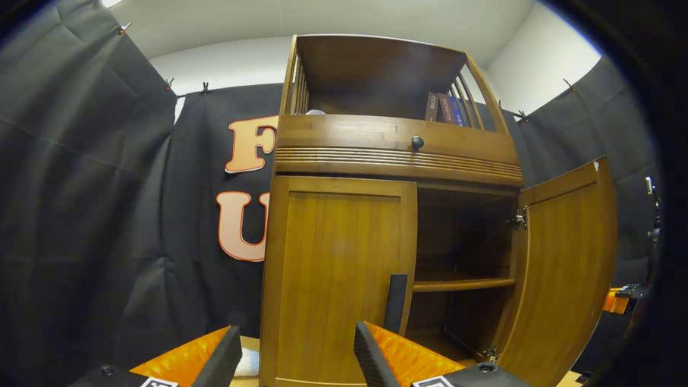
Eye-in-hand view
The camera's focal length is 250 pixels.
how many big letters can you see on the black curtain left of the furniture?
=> two
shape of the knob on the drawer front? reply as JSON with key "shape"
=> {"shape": "round"}
Could you estimate how far the wooden shoe cabinet at (397,162) is from the camera?
=> approx. 48.8 centimetres
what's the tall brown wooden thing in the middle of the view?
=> a cabinet
What's the distance between point (325,81) and the wooden shoe cabinet at (397,162)?
=> approx. 62.4 centimetres
quick check: the dark vertical handle at (397,304) or point (423,225) closer to cam?
=> the dark vertical handle at (397,304)
